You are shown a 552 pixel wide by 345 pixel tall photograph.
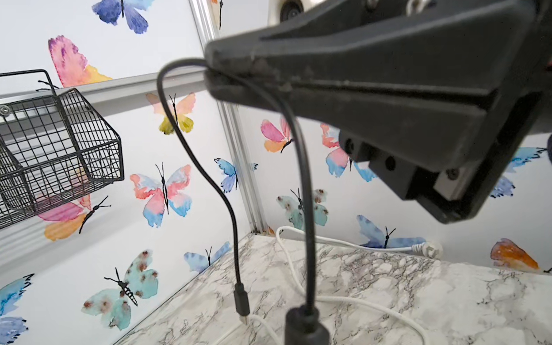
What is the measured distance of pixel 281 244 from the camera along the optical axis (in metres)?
0.670

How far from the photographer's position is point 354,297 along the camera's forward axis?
47.8 cm

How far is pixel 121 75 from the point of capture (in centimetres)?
56.0

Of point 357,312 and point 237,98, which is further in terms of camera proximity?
point 357,312

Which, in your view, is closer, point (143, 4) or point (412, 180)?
point (412, 180)

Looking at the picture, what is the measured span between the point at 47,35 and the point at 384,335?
0.661m

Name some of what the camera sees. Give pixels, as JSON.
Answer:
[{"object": "thin black cable", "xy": [306, 181]}]

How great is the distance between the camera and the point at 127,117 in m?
0.565

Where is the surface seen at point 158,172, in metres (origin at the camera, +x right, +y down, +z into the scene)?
(-0.246, 0.001, 0.611)

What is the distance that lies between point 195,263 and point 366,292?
0.383m

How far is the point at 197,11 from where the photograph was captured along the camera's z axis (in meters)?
0.690

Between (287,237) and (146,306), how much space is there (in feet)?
1.182

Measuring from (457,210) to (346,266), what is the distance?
474 mm

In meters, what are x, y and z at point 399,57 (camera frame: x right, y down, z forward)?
(0.030, -0.026, 0.076)

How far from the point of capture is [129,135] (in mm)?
568

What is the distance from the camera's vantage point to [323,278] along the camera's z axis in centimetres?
53.5

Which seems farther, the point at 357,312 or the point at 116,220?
the point at 116,220

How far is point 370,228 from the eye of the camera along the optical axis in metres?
0.640
